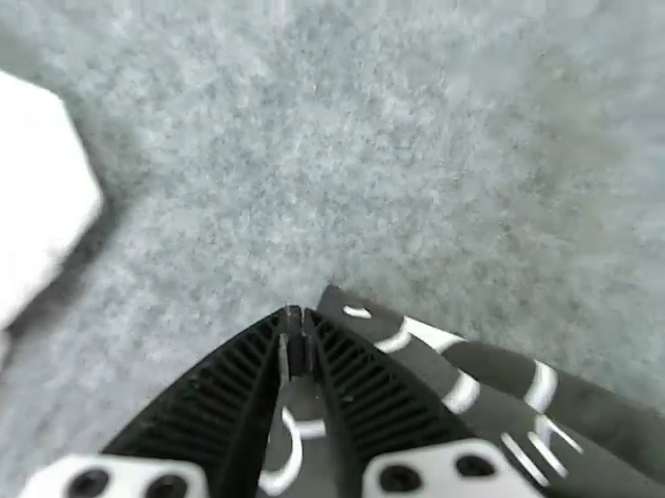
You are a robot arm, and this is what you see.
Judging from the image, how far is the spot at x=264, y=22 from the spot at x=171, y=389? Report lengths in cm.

About 10.6 cm, straight-line.

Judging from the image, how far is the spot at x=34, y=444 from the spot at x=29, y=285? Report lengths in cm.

About 6.0 cm, straight-line.

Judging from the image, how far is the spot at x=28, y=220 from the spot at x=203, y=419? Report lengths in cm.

About 7.8 cm, straight-line.

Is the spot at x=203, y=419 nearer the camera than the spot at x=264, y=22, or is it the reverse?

The spot at x=203, y=419 sits closer.

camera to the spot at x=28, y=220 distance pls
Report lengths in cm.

Depth: 12.7 cm.

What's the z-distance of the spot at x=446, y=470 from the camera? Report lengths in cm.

I'd say 7.4 cm.

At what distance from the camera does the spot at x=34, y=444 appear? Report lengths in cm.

About 15.3 cm.

